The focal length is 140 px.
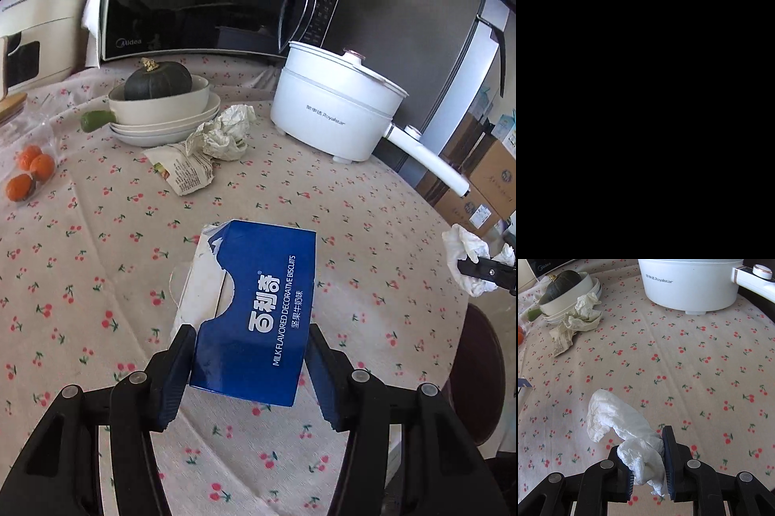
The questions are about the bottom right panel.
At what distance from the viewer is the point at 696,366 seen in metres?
0.232

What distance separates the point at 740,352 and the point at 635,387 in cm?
17.6

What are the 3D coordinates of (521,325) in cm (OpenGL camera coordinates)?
(-39.2, 19.1, -37.9)

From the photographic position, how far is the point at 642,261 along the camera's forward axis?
0.253m

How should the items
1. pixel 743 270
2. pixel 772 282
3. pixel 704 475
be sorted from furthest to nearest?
pixel 743 270 > pixel 772 282 > pixel 704 475

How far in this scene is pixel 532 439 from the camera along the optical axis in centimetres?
22.0

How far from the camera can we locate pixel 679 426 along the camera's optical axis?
0.623 feet

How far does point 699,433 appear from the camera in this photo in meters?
0.180

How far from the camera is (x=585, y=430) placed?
212 millimetres

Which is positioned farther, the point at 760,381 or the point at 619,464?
the point at 760,381

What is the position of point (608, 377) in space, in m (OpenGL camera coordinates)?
(-0.057, 0.015, -0.248)

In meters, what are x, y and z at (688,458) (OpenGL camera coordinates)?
(0.023, -0.040, -0.085)

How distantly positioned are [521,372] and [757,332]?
1.702ft

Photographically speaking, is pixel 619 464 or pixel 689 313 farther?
pixel 689 313

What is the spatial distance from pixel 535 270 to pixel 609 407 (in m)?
0.480

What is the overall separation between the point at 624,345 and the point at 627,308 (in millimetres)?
125

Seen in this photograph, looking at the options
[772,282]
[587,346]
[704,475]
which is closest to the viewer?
[704,475]

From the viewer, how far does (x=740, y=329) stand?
26.1 centimetres

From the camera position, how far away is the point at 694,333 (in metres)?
0.269

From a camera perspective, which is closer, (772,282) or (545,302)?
(772,282)

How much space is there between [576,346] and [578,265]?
28.1 centimetres

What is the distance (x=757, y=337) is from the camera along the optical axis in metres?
0.244

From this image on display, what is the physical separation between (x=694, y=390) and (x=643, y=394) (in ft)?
0.227
